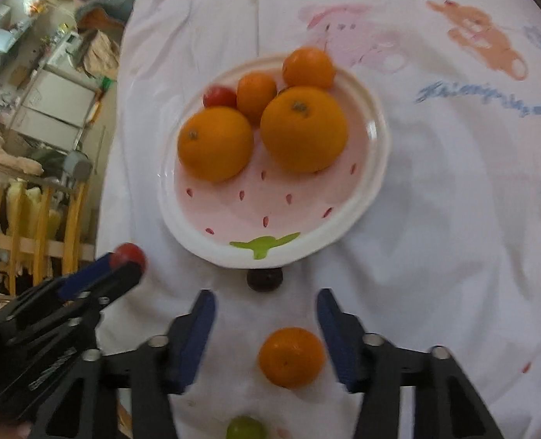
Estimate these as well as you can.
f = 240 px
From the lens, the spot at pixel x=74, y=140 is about 64in away.
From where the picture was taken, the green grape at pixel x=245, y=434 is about 5in away.
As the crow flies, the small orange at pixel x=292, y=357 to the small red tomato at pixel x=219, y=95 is 8in.
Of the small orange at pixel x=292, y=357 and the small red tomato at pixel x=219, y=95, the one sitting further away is the small red tomato.
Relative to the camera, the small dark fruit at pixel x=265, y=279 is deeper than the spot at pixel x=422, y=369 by 4in.
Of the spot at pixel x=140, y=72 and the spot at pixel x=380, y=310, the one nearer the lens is the spot at pixel x=380, y=310.
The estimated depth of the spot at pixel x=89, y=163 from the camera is 54in.
